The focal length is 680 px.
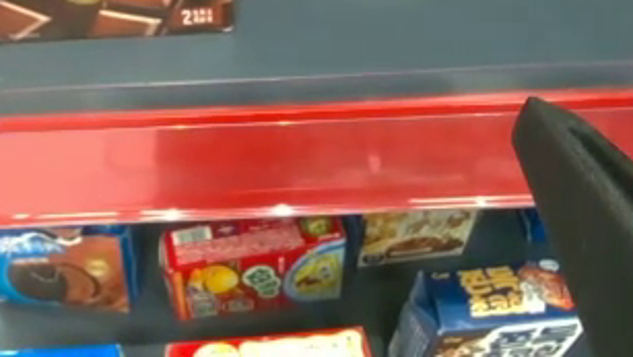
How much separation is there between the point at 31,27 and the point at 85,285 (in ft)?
1.156

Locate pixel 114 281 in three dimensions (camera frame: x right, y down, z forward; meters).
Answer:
(-0.162, 0.083, 0.525)

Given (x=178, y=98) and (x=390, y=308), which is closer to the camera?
(x=178, y=98)

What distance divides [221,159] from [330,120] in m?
0.037

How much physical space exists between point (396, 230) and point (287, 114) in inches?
14.51

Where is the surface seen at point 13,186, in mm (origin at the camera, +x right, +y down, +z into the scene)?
(-100, 3, 210)

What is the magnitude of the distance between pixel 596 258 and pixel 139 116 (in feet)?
0.466

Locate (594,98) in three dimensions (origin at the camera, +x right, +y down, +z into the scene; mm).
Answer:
(88, -26, 233)

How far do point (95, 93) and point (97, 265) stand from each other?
0.330 meters

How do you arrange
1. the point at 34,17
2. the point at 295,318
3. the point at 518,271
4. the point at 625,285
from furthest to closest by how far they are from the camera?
the point at 295,318
the point at 518,271
the point at 34,17
the point at 625,285

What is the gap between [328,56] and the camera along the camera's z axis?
0.229m

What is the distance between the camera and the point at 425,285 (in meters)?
0.445

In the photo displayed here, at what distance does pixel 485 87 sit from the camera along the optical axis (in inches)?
9.22

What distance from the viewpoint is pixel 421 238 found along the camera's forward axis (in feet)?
1.916

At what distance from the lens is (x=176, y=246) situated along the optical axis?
19.95 inches

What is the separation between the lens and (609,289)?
10.6cm

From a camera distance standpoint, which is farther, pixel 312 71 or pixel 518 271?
pixel 518 271

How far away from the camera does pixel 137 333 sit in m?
0.543

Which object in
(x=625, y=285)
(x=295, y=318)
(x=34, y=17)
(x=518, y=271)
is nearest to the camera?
(x=625, y=285)

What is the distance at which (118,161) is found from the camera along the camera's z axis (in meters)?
0.212

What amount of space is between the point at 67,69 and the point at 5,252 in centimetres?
34.2

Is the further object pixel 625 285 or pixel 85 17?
pixel 85 17

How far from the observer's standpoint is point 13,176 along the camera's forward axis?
8.18 inches
